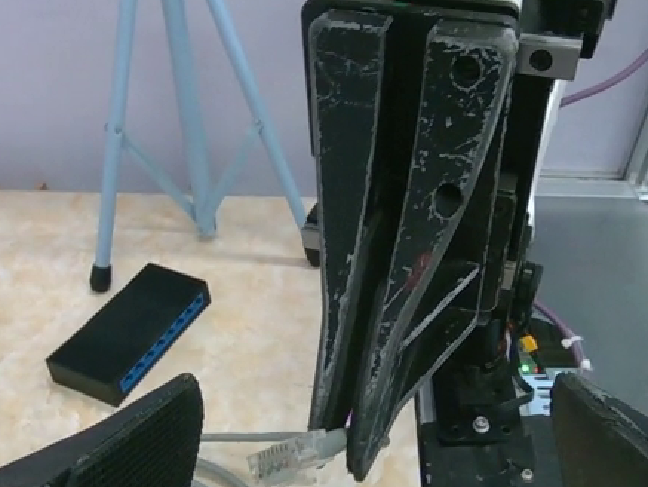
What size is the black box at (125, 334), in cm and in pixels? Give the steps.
True size ≈ 14.0 cm
Opposite edges: (75, 390), (179, 274)
Size in pixels = √((179 - 75)² + (390 - 274)²) = 156 px
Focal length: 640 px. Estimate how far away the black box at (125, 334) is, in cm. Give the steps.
Depth = focal length · true size / size in pixels = 640 · 14.0 / 156 = 57.4 cm
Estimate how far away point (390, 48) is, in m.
0.170
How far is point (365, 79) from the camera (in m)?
0.170
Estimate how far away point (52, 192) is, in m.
0.742
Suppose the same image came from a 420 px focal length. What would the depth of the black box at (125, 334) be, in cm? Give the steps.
Depth = focal length · true size / size in pixels = 420 · 14.0 / 156 = 37.7 cm
